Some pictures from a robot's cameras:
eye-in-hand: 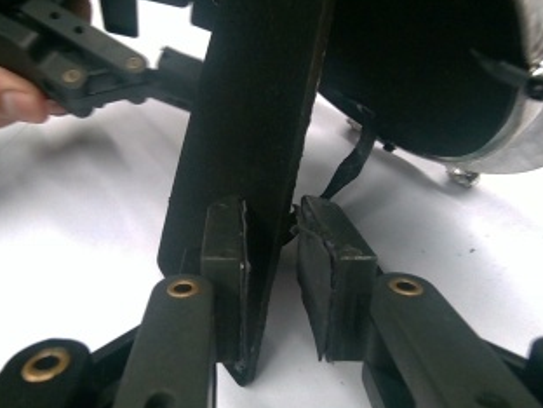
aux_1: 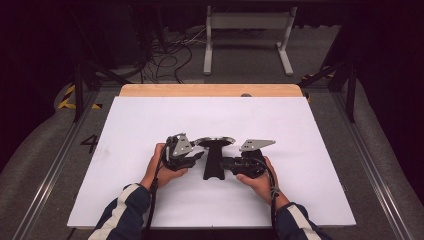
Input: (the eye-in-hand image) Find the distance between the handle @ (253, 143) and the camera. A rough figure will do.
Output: The distance from the camera to the handle @ (253, 143) is 113 millimetres.
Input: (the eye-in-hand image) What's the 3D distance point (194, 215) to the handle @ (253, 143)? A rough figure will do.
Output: The distance separating point (194, 215) and the handle @ (253, 143) is roughly 33 millimetres.
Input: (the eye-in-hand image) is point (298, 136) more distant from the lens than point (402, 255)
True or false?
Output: False.
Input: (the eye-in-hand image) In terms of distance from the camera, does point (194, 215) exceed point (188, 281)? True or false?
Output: True.
